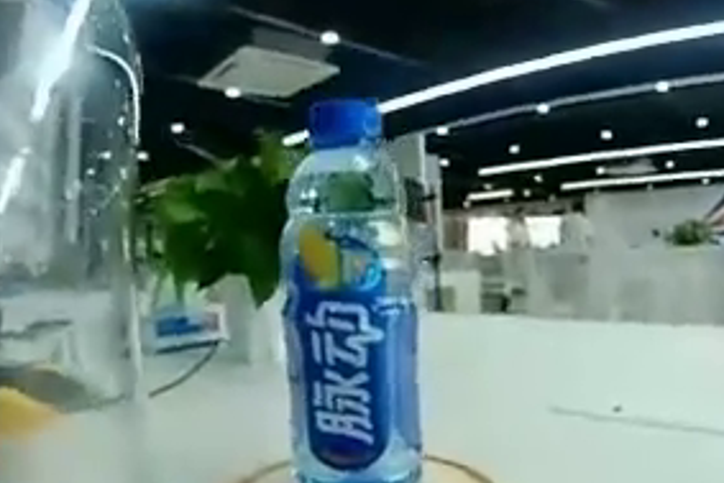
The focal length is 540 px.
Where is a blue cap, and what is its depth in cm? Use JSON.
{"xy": [338, 121], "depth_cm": 26.4}
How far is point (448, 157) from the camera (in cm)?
521.0
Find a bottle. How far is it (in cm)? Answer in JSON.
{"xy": [349, 249], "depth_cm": 24.9}
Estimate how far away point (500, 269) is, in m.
5.153
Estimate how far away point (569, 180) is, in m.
5.021
